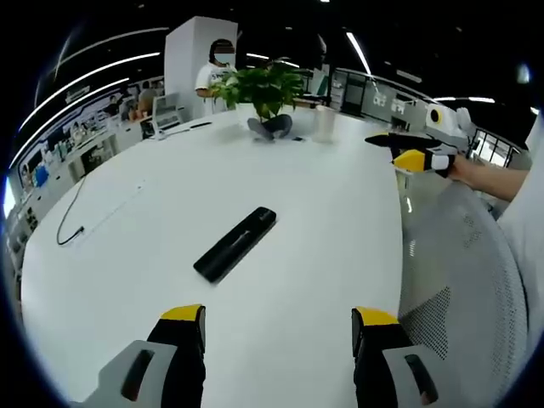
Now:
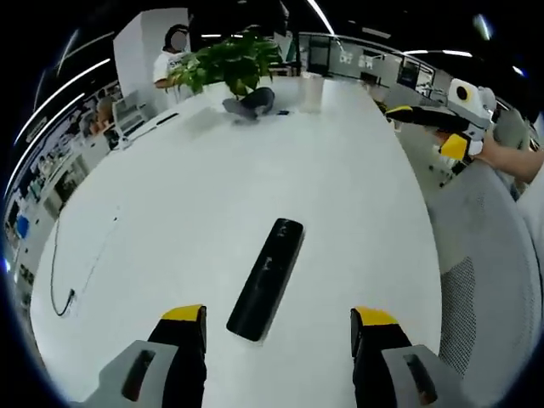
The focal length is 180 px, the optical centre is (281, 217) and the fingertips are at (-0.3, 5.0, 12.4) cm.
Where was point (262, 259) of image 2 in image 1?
[241, 230]
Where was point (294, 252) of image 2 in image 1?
[263, 232]
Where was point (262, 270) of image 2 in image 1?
[238, 237]
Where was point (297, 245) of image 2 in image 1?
[267, 227]
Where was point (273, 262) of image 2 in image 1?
[249, 234]
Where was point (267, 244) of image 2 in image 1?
[247, 220]
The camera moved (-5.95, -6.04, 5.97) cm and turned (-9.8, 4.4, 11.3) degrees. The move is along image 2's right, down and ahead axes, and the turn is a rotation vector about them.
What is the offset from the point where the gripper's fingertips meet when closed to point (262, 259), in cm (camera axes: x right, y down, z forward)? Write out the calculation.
In image 1: (241, 230)
Lens distortion: small
Without the rotation = (241, 230) rotated by (9.8, -4.4, -11.3) degrees = (227, 208)
Parallax in y = 208 - 259 = -51 px
Pixels from centre = 208 - 217 = -9 px
Depth = (focal length * move down - pixels from centre * move ahead) / parallax = (180 * (-6.04) - (-9) * 5.97) / (-51) = (-1087.2 - (-53.73)) / (-51) = -1033.47 / (-51) = 20.3 cm
Right of the camera = (x - centre x) * depth / focal length = (262 - 281) * 20.3 / 180 = -2.1 cm
Down from the camera = (y - centre y) * depth / focal length = (259 - 217) * 20.3 / 180 = 4.7 cm
From the fingertips = (right, down, depth) - fingertips = (-2.1, 4.7, 20.3) - (-0.3, 5.0, 12.4) = (-1.8, -0.3, 7.9) cm
Between the fingers? no
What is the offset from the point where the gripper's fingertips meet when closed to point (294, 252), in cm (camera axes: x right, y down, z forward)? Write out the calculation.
In image 1: (263, 232)
Lens distortion: small
Without the rotation = (263, 232) rotated by (9.8, -4.4, -11.3) degrees = (249, 206)
Parallax in y = 206 - 252 = -46 px
Pixels from centre = 206 - 217 = -11 px
Depth = (focal length * move down - pixels from centre * move ahead) / parallax = (180 * (-6.04) - (-11) * 5.97) / (-46) = (-1087.2 - (-65.67)) / (-46) = -1021.53 / (-46) = 22.2 cm
Right of the camera ~ 1.7 cm
Down from the camera ~ 4.5 cm
From the fingertips = (right, down, depth) - fingertips = (1.7, 4.5, 22.2) - (-0.3, 5.0, 12.4) = (2.0, -0.5, 9.8) cm
Between the fingers? no
